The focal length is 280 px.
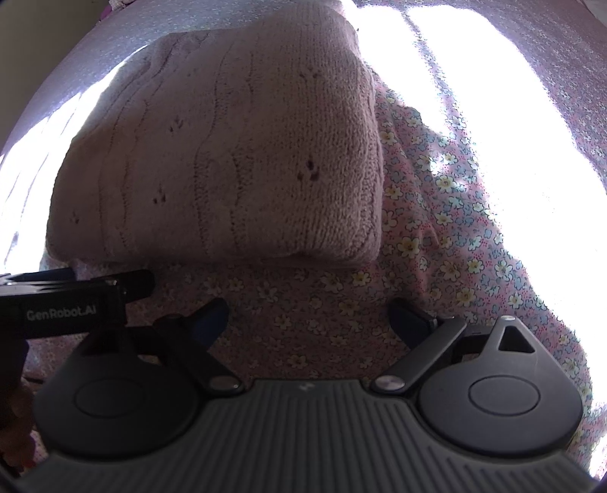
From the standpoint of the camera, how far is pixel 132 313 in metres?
0.166

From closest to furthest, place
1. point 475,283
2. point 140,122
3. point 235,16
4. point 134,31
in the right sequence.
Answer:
point 140,122 → point 475,283 → point 235,16 → point 134,31

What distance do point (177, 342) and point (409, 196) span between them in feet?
0.449

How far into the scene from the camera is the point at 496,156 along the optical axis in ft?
0.494

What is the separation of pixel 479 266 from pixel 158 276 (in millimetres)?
199

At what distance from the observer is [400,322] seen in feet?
0.370

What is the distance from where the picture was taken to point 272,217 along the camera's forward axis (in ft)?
0.316

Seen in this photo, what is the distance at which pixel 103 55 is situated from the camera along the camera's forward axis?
0.350 metres

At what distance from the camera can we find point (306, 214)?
0.315 ft

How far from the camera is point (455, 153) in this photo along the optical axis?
15.8 cm

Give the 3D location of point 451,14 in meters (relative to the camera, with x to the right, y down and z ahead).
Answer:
(0.153, -0.236, 0.201)

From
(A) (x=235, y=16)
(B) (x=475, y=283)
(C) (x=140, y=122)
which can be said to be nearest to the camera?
(C) (x=140, y=122)

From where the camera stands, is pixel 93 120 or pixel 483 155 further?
pixel 483 155

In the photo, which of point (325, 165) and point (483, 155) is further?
point (483, 155)

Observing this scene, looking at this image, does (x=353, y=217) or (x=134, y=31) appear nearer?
(x=353, y=217)

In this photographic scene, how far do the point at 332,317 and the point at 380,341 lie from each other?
2.9cm

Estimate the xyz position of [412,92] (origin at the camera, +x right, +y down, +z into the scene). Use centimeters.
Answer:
(7.2, -9.9, 16.7)

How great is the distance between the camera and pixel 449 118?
161 mm

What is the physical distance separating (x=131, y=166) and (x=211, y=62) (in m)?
0.068

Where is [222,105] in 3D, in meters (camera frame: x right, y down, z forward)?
(-0.037, -0.057, 0.111)

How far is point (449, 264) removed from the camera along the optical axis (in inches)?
5.80

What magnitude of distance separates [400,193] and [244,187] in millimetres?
94

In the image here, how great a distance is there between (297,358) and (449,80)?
0.700ft
